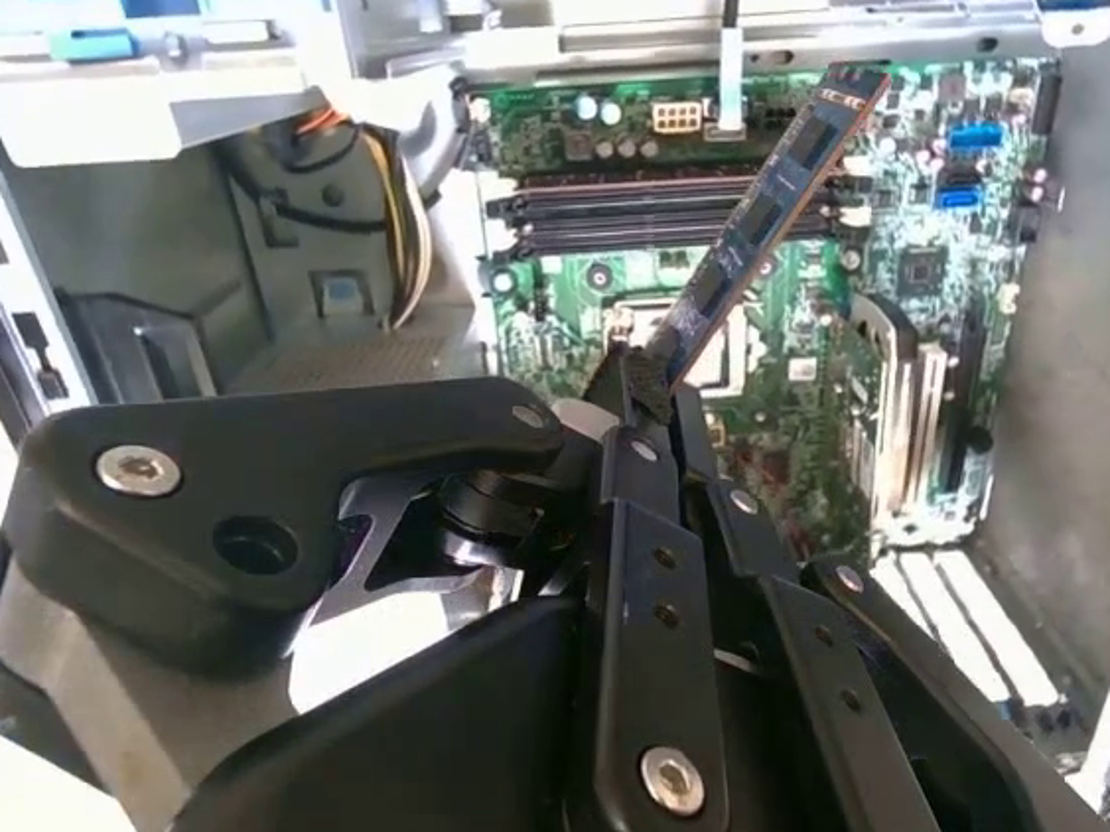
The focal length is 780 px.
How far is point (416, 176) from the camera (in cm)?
34.0
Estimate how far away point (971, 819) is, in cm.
8.7
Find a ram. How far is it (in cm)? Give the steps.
Position in the image: (763, 215)
Endpoints: (657, 383), (864, 66)
Size in the image = √((864 - 657)² + (383 - 66)²) = 379 px
Actual size ≈ 7.0 cm
Depth = focal length · actual size / size in the image = 780 · 7.0 / 379 = 14.4 cm
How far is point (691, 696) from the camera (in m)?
0.072
